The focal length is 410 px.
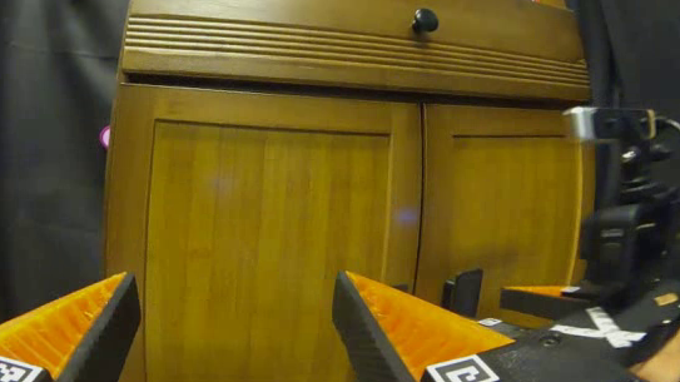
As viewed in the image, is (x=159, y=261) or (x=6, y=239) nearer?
(x=159, y=261)

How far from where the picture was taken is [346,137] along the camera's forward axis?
33.0 centimetres

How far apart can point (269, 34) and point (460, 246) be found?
282mm

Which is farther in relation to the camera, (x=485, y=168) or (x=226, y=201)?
(x=485, y=168)

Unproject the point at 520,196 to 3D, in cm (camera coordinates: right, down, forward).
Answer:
(19.3, 1.7, 40.2)

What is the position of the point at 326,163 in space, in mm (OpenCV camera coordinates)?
(-11, -25, 326)

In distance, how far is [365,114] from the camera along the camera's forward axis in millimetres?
334

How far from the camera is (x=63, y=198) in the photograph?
56.2cm

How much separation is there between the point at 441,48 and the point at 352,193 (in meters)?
0.18

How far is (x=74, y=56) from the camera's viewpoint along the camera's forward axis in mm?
546

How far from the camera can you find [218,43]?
0.935 ft

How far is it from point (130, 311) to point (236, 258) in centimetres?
17.0

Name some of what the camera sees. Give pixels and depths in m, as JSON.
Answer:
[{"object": "cabinet", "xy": [314, 164], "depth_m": 0.323}]

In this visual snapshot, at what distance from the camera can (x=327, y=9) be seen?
0.32m

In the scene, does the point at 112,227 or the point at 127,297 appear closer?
the point at 127,297

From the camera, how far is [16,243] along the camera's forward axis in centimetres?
52.5

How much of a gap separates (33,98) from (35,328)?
0.65 metres

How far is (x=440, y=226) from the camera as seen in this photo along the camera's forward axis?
368 mm
